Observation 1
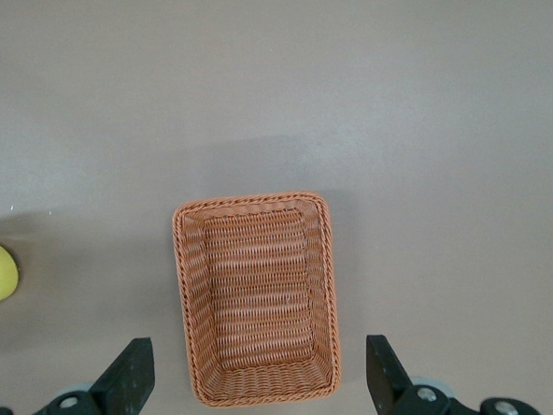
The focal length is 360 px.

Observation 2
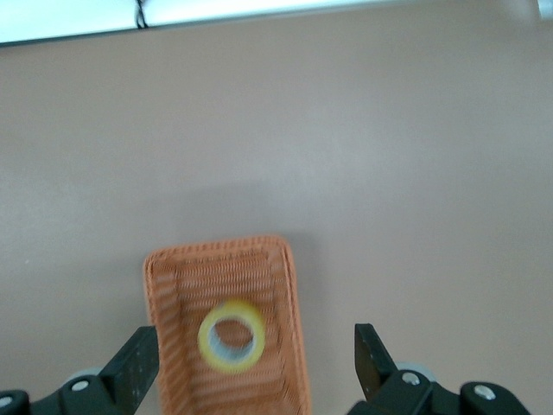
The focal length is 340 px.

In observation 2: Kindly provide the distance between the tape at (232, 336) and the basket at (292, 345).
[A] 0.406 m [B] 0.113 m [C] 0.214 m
[B]
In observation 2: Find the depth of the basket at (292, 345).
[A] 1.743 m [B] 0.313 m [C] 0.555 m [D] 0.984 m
[C]
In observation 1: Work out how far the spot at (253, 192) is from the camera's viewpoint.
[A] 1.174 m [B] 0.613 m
[B]
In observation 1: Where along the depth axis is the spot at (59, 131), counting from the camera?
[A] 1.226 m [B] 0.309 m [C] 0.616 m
[C]
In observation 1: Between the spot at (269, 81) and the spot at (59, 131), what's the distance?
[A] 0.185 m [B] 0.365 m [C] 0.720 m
[B]
